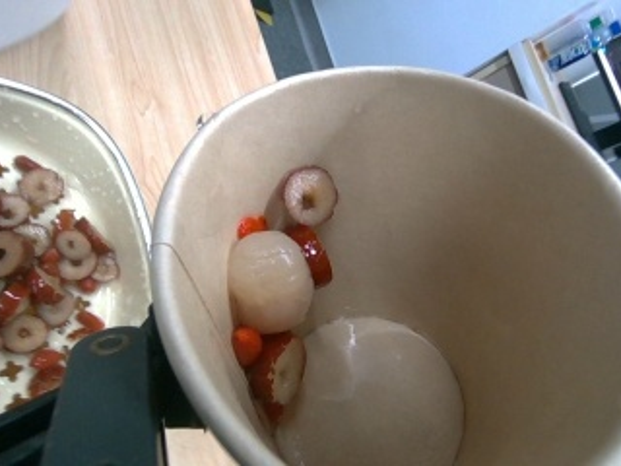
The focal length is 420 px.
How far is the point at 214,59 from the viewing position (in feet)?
1.465

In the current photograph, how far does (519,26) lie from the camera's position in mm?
1245

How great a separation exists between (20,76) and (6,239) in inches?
8.11

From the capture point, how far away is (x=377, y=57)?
1576 mm

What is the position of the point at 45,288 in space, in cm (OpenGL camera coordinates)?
(-10.0, -2.1, -16.3)

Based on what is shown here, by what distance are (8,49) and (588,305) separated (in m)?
0.373

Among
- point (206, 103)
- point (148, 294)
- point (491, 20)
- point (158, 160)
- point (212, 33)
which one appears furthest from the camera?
point (491, 20)

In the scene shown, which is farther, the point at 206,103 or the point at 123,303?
the point at 206,103

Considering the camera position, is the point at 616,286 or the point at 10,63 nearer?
the point at 616,286

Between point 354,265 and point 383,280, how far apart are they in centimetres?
1.2

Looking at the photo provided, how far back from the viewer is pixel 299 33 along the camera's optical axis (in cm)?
174.0

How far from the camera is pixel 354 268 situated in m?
0.141

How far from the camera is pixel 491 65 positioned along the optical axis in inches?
51.87

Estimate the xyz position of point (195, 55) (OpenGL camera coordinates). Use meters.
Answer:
(-0.116, 0.179, -0.429)

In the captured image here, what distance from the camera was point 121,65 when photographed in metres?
0.363

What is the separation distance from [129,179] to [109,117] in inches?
7.09

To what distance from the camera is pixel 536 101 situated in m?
1.230

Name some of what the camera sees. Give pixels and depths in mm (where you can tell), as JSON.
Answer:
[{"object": "bowl", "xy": [105, 166], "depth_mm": 191}, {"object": "pale round fruit", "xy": [270, 282]}, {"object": "cup", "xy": [505, 195]}]
